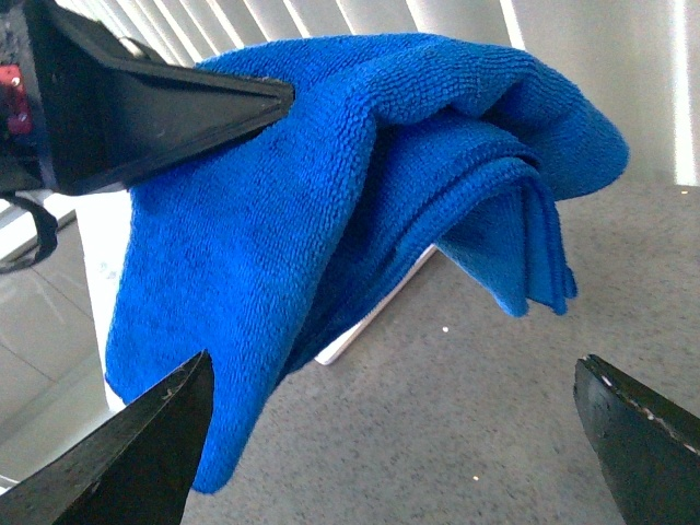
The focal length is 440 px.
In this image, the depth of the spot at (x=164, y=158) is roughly 0.15 metres.
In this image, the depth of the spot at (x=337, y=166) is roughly 0.13 metres.
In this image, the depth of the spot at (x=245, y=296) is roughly 0.15 metres.
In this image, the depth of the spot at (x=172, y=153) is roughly 0.15 metres.
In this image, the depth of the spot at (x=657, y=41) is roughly 0.43 metres.
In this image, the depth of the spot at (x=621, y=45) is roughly 0.46 metres.
